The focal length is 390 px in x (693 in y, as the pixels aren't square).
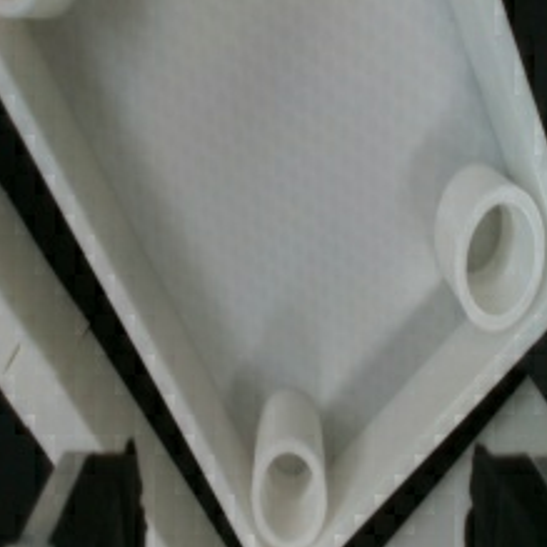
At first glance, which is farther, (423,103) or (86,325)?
(86,325)

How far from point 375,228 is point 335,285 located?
23 mm

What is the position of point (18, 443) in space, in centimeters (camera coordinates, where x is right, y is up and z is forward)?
(-13.0, -4.9, 20.4)

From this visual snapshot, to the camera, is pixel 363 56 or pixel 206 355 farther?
pixel 206 355

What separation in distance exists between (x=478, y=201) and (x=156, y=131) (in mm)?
132

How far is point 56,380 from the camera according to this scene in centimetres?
16.7

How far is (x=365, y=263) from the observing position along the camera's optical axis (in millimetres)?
181

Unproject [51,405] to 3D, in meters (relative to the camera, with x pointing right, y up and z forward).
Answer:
(-0.093, -0.031, 0.167)

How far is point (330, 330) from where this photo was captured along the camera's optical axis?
0.187m

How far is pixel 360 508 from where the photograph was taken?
0.590 feet

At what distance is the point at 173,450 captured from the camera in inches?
7.86

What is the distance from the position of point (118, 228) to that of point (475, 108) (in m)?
0.156

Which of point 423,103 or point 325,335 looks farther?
point 325,335

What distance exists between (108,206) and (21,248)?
4.1cm

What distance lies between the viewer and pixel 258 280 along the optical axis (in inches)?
7.23

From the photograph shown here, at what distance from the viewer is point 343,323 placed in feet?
0.612

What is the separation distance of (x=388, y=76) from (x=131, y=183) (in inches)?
4.52

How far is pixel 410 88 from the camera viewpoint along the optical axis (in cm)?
16.6

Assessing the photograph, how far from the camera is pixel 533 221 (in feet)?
0.483

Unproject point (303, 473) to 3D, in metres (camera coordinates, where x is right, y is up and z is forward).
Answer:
(0.015, -0.057, 0.200)

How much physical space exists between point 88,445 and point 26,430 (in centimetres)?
5.7
